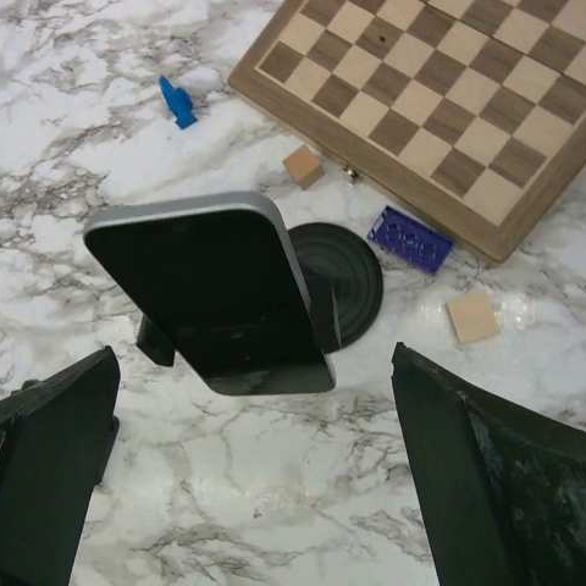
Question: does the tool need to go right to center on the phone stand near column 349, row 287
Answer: Yes

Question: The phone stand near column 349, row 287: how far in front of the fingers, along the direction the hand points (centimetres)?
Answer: Estimated 17.6cm.

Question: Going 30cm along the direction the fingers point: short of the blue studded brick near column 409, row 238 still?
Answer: No

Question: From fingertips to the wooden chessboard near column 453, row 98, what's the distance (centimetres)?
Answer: It's 32.7cm.

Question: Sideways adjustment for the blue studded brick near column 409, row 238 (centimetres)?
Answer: 12.0cm to the right to line up with the blue studded brick near column 409, row 238.

